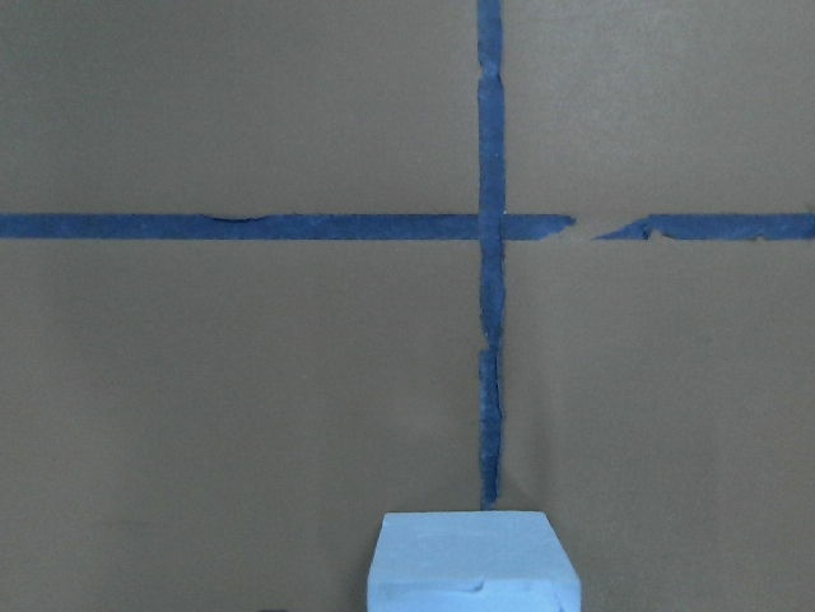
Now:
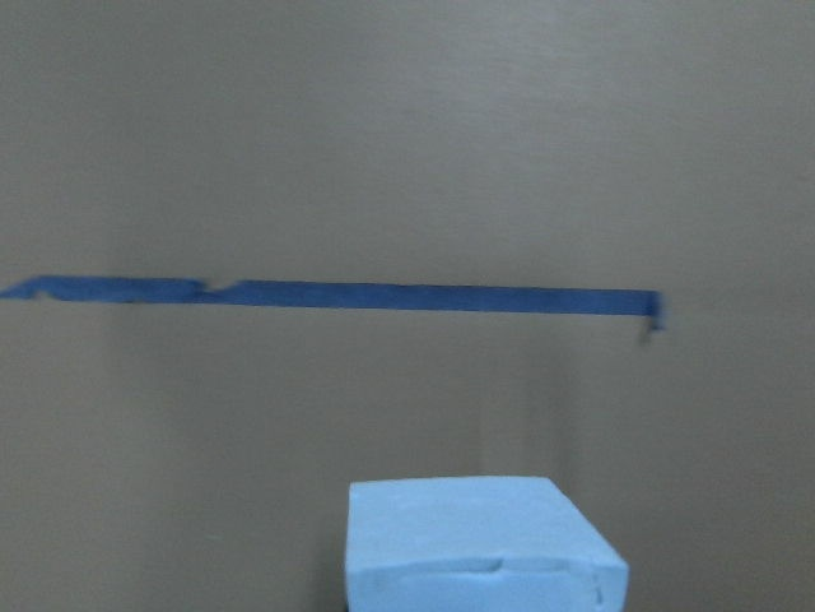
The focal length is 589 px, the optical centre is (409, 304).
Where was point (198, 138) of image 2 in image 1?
[791, 68]
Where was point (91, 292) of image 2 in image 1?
[692, 229]
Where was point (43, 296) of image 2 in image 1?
[644, 234]
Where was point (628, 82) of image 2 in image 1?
out of view
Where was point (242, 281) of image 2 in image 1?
out of view
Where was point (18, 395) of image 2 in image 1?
[625, 336]
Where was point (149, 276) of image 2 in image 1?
[751, 211]
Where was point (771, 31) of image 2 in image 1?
out of view
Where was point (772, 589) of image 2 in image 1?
out of view
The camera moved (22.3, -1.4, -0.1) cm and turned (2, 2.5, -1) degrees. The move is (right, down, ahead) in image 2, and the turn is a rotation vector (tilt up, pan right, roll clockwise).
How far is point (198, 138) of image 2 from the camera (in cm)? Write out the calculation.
In image 1: (791, 68)
Lens distortion: small
Without the rotation = (791, 68) rotated by (-2, -2.5, 1) degrees = (755, 104)
Disparity in x = 755 − 198 = 557 px
Pixels from centre = 755 − 409 = 346 px
Depth = (focal length × move right − pixels from centre × move ahead) / disparity = (589 × 22.3 − 346 × (-0.1)) / 557 = (13134.7 − (-34.6)) / 557 = 13169.3 / 557 = 23.6 cm
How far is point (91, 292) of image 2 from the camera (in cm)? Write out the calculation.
In image 1: (692, 229)
Lens distortion: small
Without the rotation = (692, 229) rotated by (-2, -2.5, 1) degrees = (661, 256)
Disparity in x = 661 − 91 = 570 px
Pixels from centre = 661 − 409 = 252 px
Depth = (focal length × move right − pixels from centre × move ahead) / disparity = (589 × 22.3 − 252 × (-0.1)) / 570 = (13134.7 − (-25.2)) / 570 = 13159.9 / 570 = 23.1 cm
